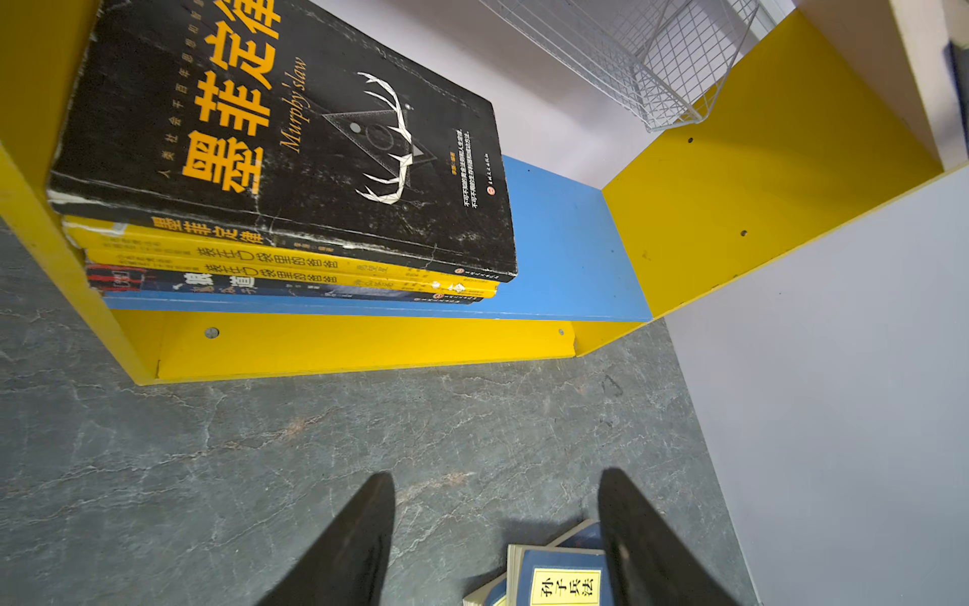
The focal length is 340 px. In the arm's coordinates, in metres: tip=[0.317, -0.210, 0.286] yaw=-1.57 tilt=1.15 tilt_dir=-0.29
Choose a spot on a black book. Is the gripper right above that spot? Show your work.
Black book: pixel (254, 124)
Where the gripper would land: (310, 530)
Offset right in the image ≈ -0.103 m
Offset up in the image ≈ 0.147 m
Image right, in the arm's axes = (cos(yaw), sin(yaw)) = (cos(-1.57), sin(-1.57)) = (0.001, -1.000)
Image up, in the arm's axes = (-sin(yaw), cos(yaw)) = (1.000, 0.001)
Move = offset right · image right + offset up · image up = -0.103 · (0.001, -1.000) + 0.147 · (1.000, 0.001) = (0.147, 0.103) m
Target = tip + move = (0.317, -0.210) + (0.147, 0.103) = (0.464, -0.107) m
Length of the move = √(0.147² + 0.103²) = 0.179 m
Lined up (within 0.02 m)? 0.179 ≥ 0.02, so no
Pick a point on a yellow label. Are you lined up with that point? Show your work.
Yellow label: pixel (560, 579)
Where the gripper would land: (310, 530)
Offset right in the image ≈ 0.238 m
Offset up in the image ≈ -0.038 m
Image right, in the arm's axes = (cos(yaw), sin(yaw)) = (cos(-1.57), sin(-1.57)) = (0.001, -1.000)
Image up, in the arm's axes = (-sin(yaw), cos(yaw)) = (1.000, 0.001)
Move = offset right · image right + offset up · image up = 0.238 · (0.001, -1.000) + (-0.038) · (1.000, 0.001) = (-0.038, -0.238) m
Target = tip + move = (0.317, -0.210) + (-0.038, -0.238) = (0.279, -0.448) m
Length of the move = √((-0.038)² + (-0.238)²) = 0.241 m
Lined up (within 0.02 m)? 0.241 ≥ 0.02, so no
